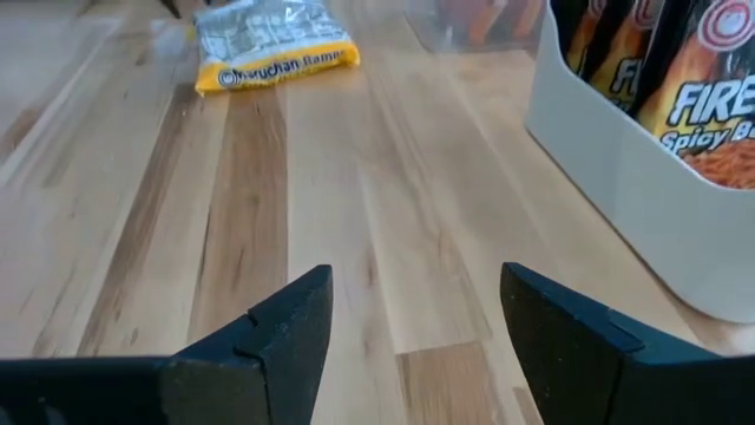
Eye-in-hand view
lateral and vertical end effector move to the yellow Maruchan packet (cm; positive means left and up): (+10.6, +7.9)
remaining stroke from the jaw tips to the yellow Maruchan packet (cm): 25.5
